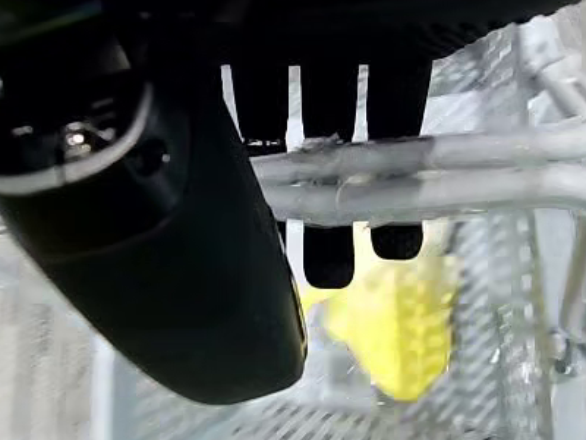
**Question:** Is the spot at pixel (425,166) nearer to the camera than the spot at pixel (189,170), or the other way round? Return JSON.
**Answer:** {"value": "spot at pixel (189,170)"}

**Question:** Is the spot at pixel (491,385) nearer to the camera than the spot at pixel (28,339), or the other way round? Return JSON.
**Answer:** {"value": "spot at pixel (491,385)"}

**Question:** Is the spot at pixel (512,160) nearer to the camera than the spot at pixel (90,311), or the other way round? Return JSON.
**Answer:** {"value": "spot at pixel (90,311)"}

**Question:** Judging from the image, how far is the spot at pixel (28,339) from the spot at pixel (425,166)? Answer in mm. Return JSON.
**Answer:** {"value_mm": 763}

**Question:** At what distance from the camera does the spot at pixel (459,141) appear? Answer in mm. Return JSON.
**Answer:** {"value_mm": 93}

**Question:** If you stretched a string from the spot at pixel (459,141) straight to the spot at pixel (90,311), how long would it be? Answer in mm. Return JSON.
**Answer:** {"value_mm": 77}

